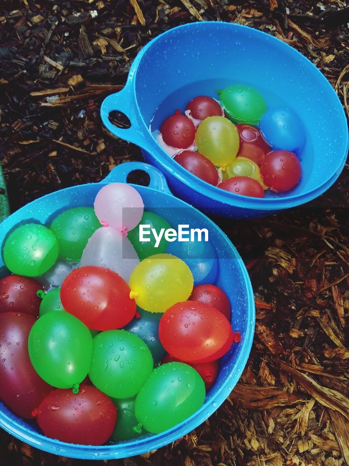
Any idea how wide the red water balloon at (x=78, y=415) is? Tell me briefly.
Somewhere near 8.3cm.
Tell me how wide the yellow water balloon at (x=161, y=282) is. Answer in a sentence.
It's about 6.3cm across.
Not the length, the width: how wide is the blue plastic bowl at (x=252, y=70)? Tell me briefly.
Maybe 32.7cm.
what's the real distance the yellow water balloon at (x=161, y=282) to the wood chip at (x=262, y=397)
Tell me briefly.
Approximately 24.2cm.
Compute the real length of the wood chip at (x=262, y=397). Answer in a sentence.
It's about 9.5cm long.
